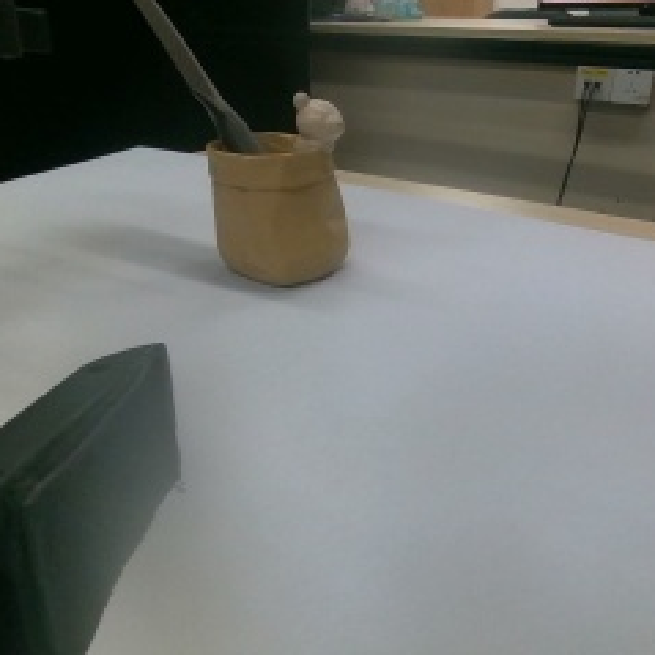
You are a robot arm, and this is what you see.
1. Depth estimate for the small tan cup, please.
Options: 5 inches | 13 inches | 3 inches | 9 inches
13 inches
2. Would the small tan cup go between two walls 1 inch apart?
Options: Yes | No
No
